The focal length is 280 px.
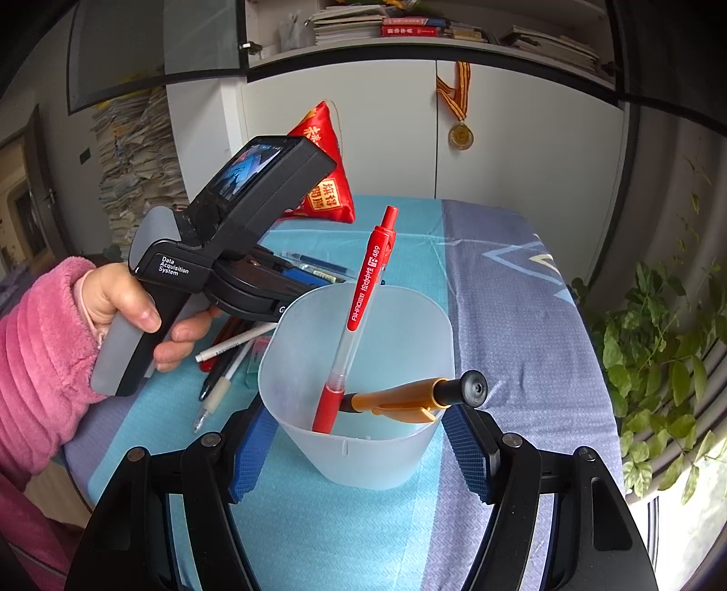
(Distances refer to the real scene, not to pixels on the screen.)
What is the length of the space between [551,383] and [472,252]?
0.196 m

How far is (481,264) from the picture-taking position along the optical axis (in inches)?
11.98

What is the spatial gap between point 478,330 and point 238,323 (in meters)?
0.217

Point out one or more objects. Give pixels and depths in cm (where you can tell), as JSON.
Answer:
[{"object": "red pen", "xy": [360, 309], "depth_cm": 11.2}, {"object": "hanging medal", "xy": [460, 135], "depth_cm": 52.9}, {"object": "orange pen", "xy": [408, 396], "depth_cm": 8.5}, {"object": "translucent cup", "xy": [359, 387]}, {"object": "leafy plant", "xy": [658, 341]}]

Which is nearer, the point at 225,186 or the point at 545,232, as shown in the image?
the point at 225,186

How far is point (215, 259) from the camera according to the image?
4.85 inches

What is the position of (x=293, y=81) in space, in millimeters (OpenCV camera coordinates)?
(-172, -584, 520)

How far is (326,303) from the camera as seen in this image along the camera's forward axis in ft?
0.403

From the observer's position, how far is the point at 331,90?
527 millimetres

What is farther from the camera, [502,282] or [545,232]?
[545,232]

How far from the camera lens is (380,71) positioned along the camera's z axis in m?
0.475

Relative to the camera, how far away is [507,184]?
58.7cm

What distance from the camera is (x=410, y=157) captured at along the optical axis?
0.611 metres

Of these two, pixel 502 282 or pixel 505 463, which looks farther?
pixel 502 282

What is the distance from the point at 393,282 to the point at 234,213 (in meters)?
0.195

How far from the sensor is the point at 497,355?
0.675 feet

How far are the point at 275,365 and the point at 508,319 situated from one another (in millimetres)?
213

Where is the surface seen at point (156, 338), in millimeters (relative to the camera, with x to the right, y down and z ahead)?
(-129, 17, 142)
